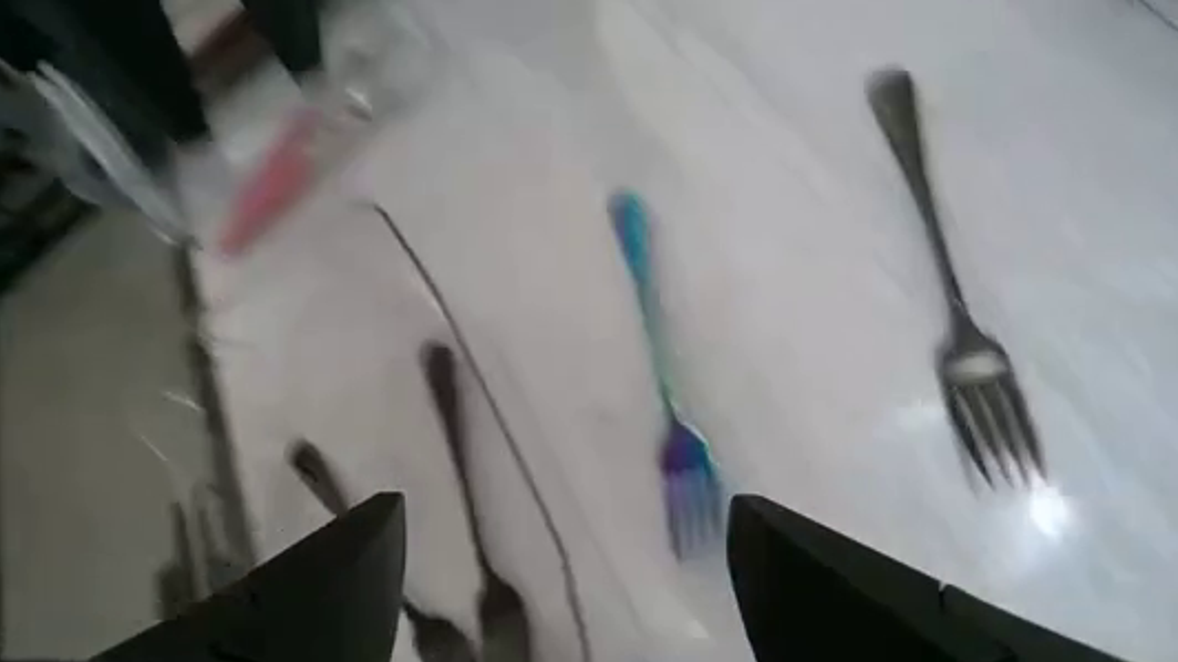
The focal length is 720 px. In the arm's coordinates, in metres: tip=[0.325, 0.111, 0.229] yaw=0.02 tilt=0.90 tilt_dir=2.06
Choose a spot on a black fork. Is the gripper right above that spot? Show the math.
Black fork: at (951, 288)
Going straight down, the gripper lands at: (804, 644)
Gap right in the picture ≈ 0.083 m
Gap up in the picture ≈ 0.142 m
Picture right, in the arm's axes = (cos(yaw), sin(yaw)) = (cos(0.02), sin(0.02)) = (1.000, 0.020)
Picture up, in the arm's axes = (-sin(yaw), cos(yaw)) = (-0.020, 1.000)
Move = gap right × picture right + gap up × picture up = 0.083 × (1.000, 0.020) + 0.142 × (-0.020, 1.000) = (0.080, 0.144) m
Goal = tip + move = (0.325, 0.111) + (0.080, 0.144) = (0.405, 0.255) m
Length of the move = √(0.080² + 0.144²) = 0.165 m
Lined up (within 0.02 m)? 0.165 ≥ 0.02, so no
